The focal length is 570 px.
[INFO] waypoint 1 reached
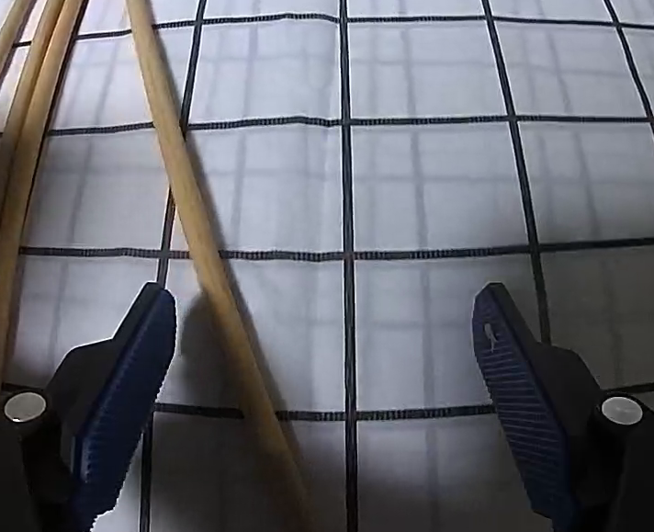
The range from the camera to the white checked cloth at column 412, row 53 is 0.159 metres.
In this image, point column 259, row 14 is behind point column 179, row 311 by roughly 0.031 metres.
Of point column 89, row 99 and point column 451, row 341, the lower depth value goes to point column 451, row 341.
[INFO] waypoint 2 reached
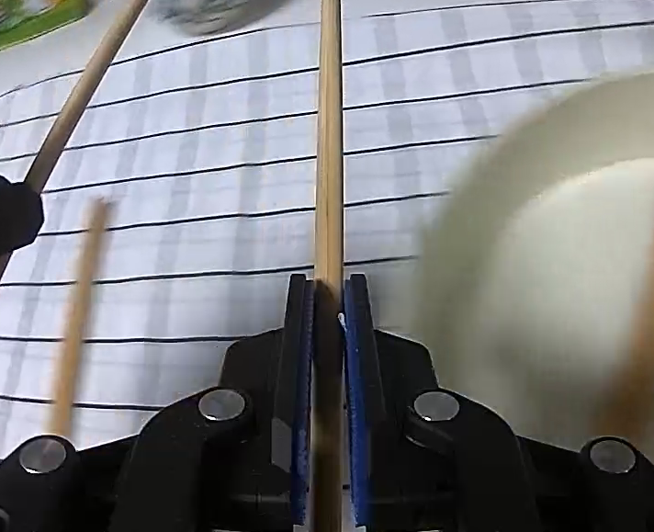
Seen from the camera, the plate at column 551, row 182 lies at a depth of 0.264 metres.
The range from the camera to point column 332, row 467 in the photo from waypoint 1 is 0.122 metres.
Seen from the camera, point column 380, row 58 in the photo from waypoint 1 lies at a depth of 0.159 metres.
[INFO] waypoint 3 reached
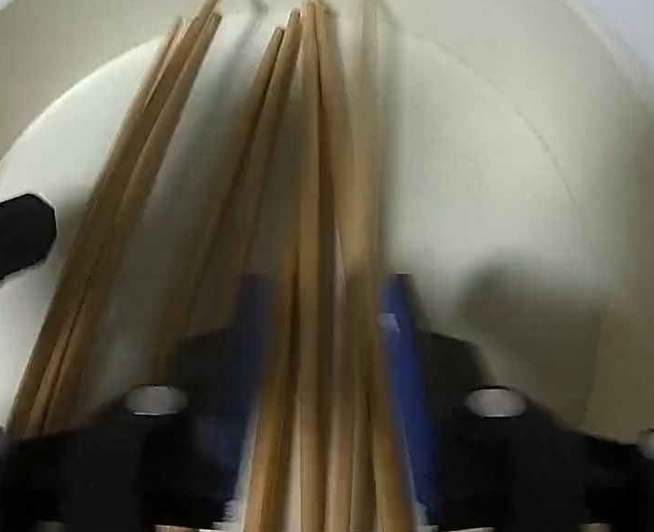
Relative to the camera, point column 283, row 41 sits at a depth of 0.219 metres.
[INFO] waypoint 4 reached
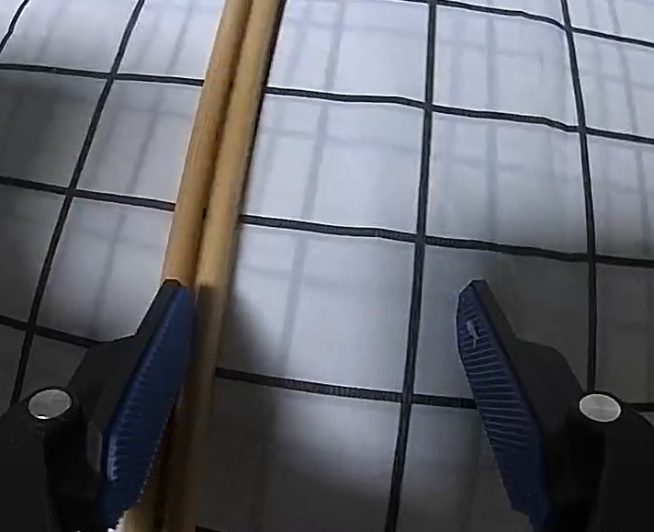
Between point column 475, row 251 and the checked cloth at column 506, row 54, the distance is 0.064 metres.
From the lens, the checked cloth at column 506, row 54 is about 0.155 metres away.
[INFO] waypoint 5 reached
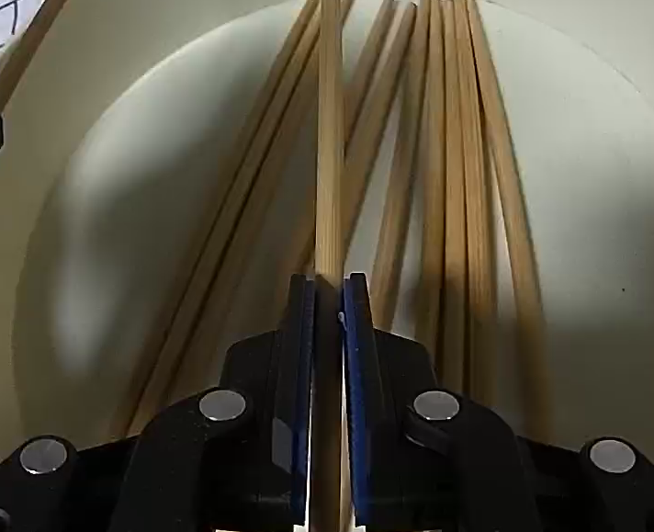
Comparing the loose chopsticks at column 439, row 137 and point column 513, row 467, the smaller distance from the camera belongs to point column 513, row 467.
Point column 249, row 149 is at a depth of 0.205 metres.
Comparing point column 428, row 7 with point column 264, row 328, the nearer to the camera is point column 264, row 328.
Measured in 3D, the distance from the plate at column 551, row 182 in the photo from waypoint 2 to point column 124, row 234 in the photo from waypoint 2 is 0.249 metres.
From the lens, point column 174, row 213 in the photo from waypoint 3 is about 0.205 metres away.
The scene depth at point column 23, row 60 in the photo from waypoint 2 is 0.488 metres.
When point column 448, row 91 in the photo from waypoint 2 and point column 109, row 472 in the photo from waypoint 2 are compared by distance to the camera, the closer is point column 109, row 472 in the photo from waypoint 2.
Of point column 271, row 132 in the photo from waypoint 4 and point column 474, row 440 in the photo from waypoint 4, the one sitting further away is point column 271, row 132 in the photo from waypoint 4.
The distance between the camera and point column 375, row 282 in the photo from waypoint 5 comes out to 0.180 metres.
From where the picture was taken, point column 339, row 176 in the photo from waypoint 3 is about 0.191 metres away.
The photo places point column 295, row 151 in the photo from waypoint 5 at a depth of 0.205 metres.
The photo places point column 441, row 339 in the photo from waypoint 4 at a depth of 0.131 metres.
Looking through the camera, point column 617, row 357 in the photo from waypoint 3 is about 0.138 metres away.
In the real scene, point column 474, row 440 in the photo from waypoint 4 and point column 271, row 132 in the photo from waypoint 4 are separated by 0.094 metres, point to point.
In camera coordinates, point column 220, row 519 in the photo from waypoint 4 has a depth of 0.119 metres.
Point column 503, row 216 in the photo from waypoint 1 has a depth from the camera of 0.140 metres.
